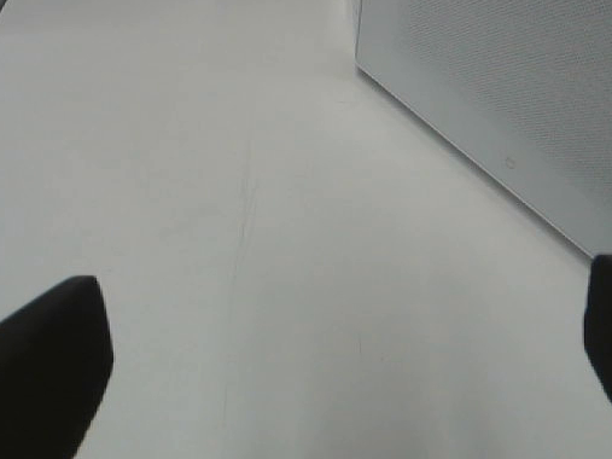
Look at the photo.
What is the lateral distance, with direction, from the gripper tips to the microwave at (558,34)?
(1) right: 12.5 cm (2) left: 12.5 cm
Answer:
1
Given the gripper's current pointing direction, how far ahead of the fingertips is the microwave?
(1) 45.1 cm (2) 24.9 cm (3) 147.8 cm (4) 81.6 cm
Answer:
2
